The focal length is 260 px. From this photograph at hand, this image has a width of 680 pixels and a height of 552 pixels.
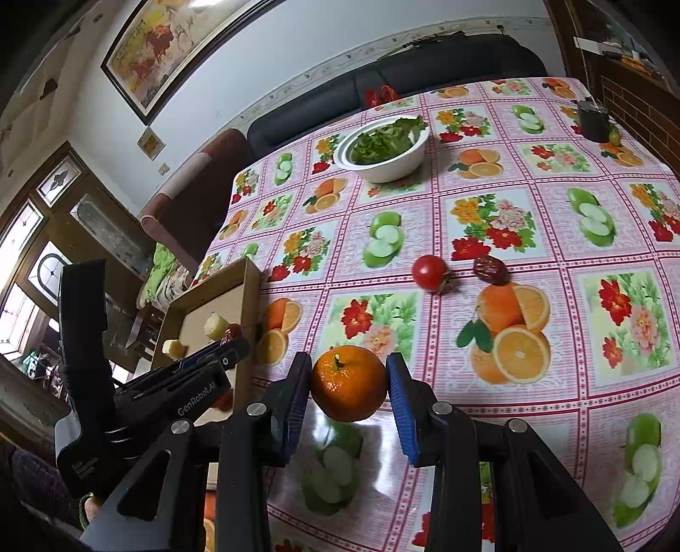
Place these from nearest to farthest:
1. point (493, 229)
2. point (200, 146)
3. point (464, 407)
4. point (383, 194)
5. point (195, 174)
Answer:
point (464, 407) < point (493, 229) < point (383, 194) < point (195, 174) < point (200, 146)

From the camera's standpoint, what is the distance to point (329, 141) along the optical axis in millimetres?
465

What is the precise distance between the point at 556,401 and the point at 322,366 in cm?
16.3

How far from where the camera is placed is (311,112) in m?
1.24

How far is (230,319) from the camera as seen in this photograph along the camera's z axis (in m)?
0.34

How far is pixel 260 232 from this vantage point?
0.45m

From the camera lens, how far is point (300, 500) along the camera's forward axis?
0.17 meters

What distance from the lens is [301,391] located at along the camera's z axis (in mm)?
97

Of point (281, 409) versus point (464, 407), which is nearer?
point (281, 409)

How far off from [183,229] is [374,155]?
131.6cm

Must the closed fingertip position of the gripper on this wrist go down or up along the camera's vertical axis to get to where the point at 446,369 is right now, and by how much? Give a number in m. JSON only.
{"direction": "down", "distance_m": 0.023}

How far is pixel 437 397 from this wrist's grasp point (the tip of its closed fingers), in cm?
9.0

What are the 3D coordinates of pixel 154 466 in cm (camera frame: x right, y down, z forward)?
(-5.4, 4.9, 4.6)

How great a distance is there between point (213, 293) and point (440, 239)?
346 mm

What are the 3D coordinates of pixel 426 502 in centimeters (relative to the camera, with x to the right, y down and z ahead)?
(5.4, 14.3, 12.9)

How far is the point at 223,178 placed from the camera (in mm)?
1439

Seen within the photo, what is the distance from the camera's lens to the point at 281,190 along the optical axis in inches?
19.53

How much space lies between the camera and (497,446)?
0.197 feet

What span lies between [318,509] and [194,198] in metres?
1.58

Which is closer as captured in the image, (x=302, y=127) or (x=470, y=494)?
(x=470, y=494)

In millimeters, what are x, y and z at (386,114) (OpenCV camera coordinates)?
(77, -343, 415)

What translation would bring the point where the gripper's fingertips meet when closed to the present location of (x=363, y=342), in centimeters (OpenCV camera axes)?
(1.4, 0.9, 10.5)

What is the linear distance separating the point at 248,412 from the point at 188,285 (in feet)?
5.88

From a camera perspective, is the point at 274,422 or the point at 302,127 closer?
the point at 274,422

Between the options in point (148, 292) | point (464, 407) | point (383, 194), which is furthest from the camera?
point (148, 292)

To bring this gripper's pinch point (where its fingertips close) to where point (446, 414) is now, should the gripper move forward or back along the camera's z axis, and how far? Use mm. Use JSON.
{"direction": "back", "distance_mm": 55}

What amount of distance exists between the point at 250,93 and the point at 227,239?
1.58 metres
